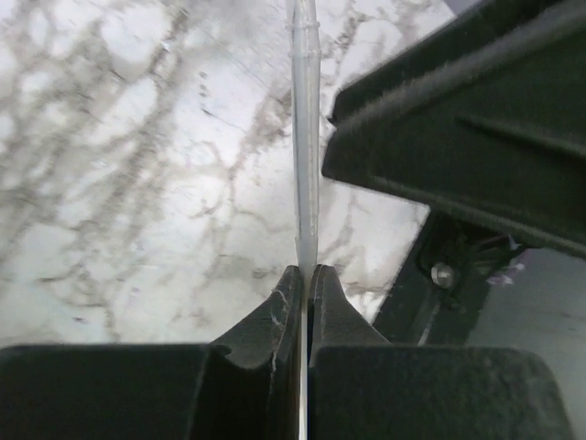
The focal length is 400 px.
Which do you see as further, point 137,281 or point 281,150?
point 281,150

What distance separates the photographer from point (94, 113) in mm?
321

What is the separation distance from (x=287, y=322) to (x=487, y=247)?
18.02 inches

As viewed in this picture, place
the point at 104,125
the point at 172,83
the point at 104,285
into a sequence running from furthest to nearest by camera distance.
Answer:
the point at 172,83 → the point at 104,125 → the point at 104,285

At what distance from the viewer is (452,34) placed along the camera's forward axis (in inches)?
5.27

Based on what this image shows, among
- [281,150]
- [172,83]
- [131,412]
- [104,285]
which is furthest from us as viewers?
[281,150]

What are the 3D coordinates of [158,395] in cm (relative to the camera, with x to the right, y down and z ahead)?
(-1.1, 1.4, 3.2)

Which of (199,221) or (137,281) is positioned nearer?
(137,281)

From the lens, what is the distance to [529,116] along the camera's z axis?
0.291ft

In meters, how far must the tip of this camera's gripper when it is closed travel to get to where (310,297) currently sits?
0.04

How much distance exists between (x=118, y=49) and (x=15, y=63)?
72 mm

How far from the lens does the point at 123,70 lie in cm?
33.6

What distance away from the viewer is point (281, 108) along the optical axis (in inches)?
15.55

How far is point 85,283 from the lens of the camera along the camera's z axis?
11.62 inches

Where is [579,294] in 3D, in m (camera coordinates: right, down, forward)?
(0.435, 0.113, 0.558)

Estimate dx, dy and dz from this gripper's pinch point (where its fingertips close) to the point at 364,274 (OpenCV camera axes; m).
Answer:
(0.066, 0.035, 0.251)

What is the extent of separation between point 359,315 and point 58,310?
262 mm

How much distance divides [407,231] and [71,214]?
0.32m

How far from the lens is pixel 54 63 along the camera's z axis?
316 millimetres

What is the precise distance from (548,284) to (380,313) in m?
0.30

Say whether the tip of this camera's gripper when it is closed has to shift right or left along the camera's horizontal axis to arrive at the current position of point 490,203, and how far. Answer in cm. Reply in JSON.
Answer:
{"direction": "right", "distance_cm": 4.5}

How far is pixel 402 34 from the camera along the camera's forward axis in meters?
0.50

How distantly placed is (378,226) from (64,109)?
11.68 inches

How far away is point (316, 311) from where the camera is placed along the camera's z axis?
98 mm

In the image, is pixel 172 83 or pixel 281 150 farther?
pixel 281 150

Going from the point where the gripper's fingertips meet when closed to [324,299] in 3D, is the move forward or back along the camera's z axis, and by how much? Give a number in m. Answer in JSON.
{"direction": "back", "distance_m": 0.043}

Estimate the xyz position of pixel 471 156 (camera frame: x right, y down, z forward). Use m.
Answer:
(0.044, -0.016, 0.095)
